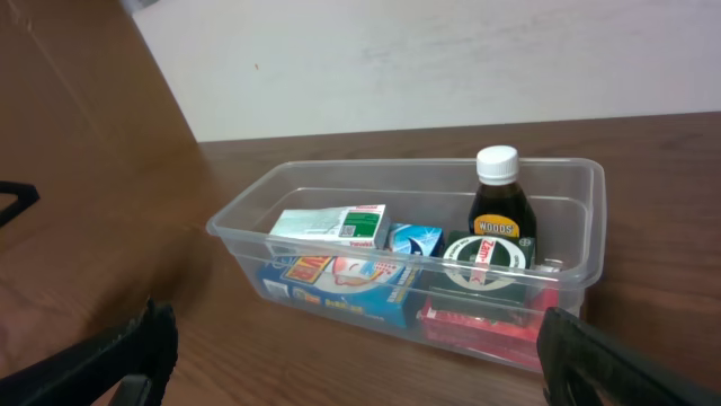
From where the picture was taken, the point at 261,47 is about 75.6 cm away.
From where the picture was taken, the point at 229,18 is about 75.5 cm away.
From where the picture was taken, the point at 376,324 is about 30.0 cm away.
From where the picture was taken, the point at 249,308 is about 37.9 cm away.
From where the picture was taken, the point at 188,342 is about 36.1 cm away.
From where the picture was taken, the point at 386,190 is about 37.4 cm away.
As far as I can tell, the point at 261,70 is 78.9 cm from the camera.
Between the point at 188,342 and the point at 229,18, the distance is 65.9 cm.
